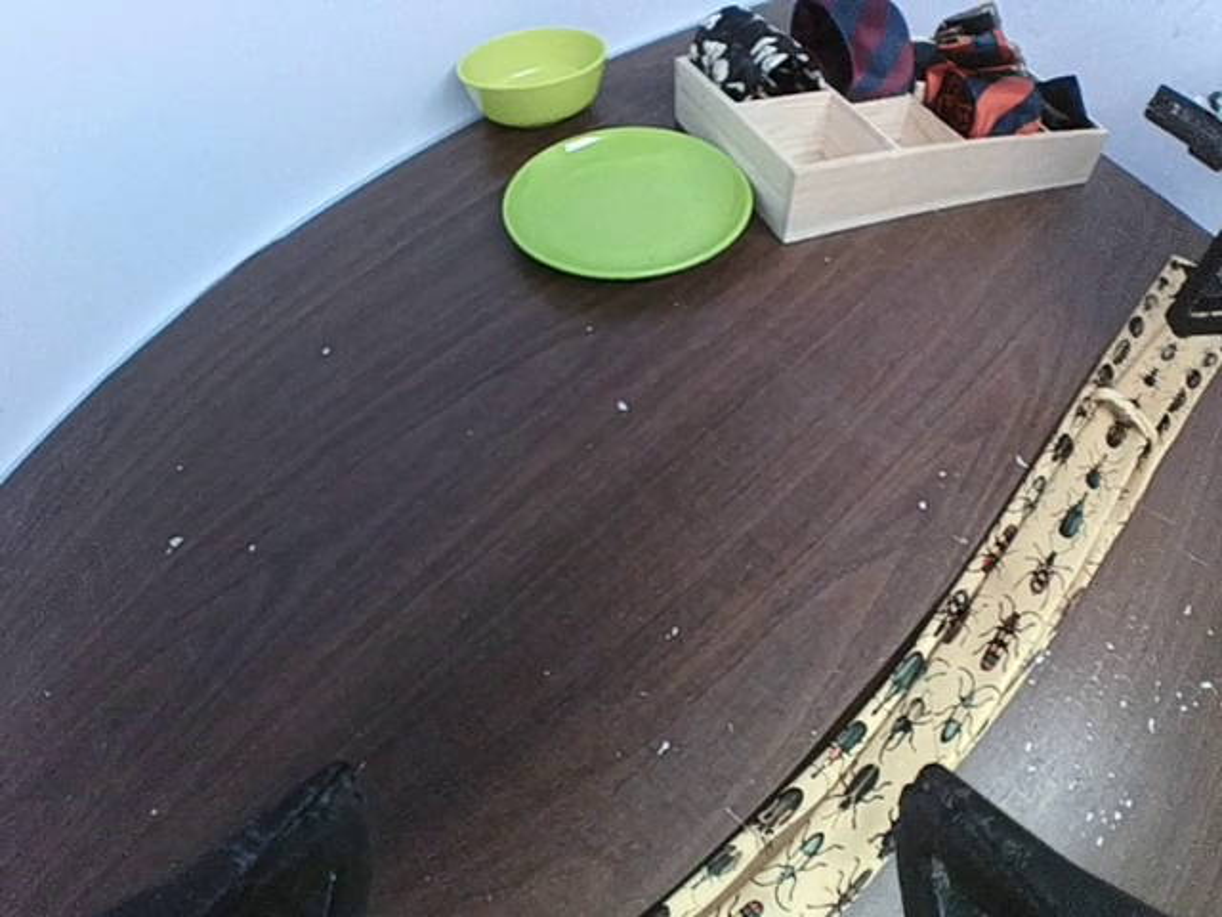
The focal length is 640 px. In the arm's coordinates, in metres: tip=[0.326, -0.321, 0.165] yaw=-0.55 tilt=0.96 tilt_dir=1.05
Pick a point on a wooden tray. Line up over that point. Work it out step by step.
Wooden tray: at (829, 163)
Where the gripper would land: (651, 816)
Error right in the image ≈ 0.107 m
Error up in the image ≈ 0.313 m
Image right, in the arm's axes = (cos(yaw), sin(yaw)) = (cos(-0.55), sin(-0.55)) = (0.853, -0.523)
Image up, in the arm's axes = (-sin(yaw), cos(yaw)) = (0.523, 0.853)
Move = error right * image right + error up * image up = 0.107 * (0.853, -0.523) + 0.313 * (0.523, 0.853) = (0.255, 0.211) m
Target = tip + move = (0.326, -0.321) + (0.255, 0.211) = (0.581, -0.110) m
Distance to move = sqrt(0.255^2 + 0.211^2) = 0.331 m
Lined up already (within 0.02 m)? 0.331 >= 0.02, so no
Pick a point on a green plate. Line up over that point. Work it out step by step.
Green plate: at (621, 201)
Where the gripper would land: (651, 816)
Error right in the image ≈ -0.014 m
Error up in the image ≈ 0.338 m
Image right, in the arm's axes = (cos(yaw), sin(yaw)) = (cos(-0.55), sin(-0.55)) = (0.853, -0.523)
Image up, in the arm's axes = (-sin(yaw), cos(yaw)) = (0.523, 0.853)
Move = error right * image right + error up * image up = -0.014 * (0.853, -0.523) + 0.338 * (0.523, 0.853) = (0.165, 0.296) m
Target = tip + move = (0.326, -0.321) + (0.165, 0.296) = (0.491, -0.025) m
Distance to move = sqrt(0.165^2 + 0.296^2) = 0.339 m
Lined up already (within 0.02 m)? 0.339 >= 0.02, so no
